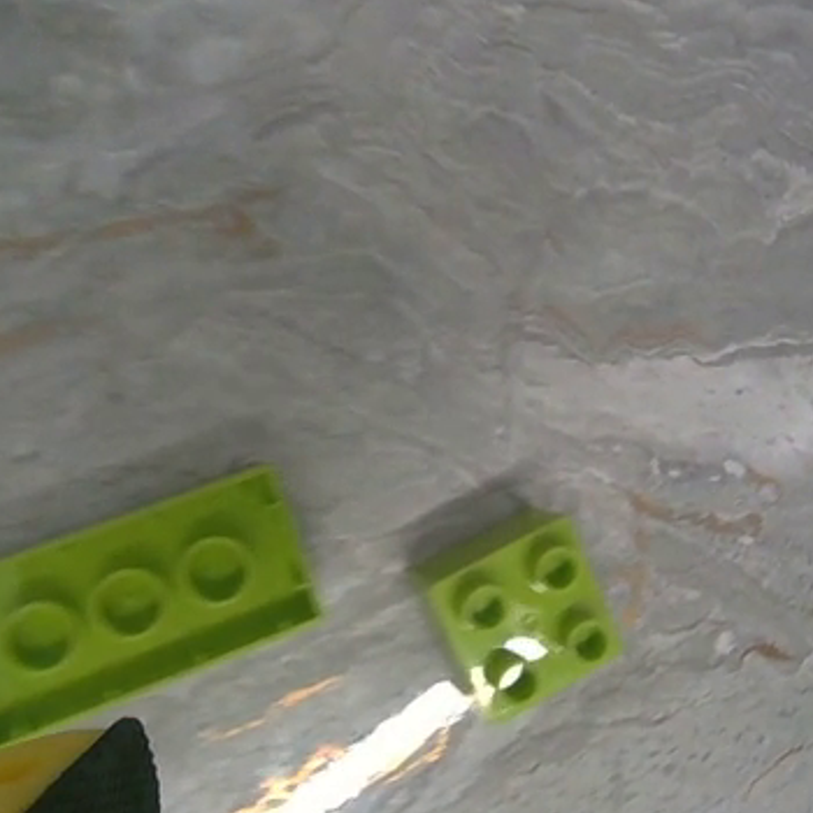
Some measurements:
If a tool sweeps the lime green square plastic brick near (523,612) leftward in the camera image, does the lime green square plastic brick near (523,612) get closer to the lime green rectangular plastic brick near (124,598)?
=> Yes.
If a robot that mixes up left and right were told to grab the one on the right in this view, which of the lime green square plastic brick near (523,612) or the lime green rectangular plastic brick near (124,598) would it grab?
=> The lime green rectangular plastic brick.
